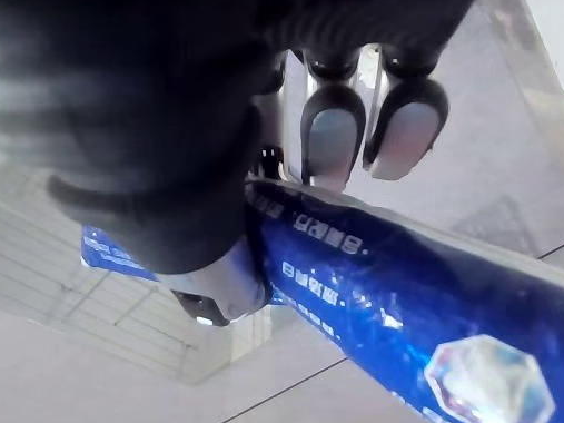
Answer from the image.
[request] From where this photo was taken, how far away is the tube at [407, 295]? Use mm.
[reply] Somewhere near 70 millimeters.
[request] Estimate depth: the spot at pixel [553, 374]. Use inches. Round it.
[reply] The camera is 2 inches from the spot at pixel [553, 374].
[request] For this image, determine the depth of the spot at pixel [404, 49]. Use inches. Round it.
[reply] Approximately 3 inches.
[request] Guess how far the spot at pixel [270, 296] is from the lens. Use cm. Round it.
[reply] Close to 10 centimeters.
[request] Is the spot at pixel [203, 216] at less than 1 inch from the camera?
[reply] no
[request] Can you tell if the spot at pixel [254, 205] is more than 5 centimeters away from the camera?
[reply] yes
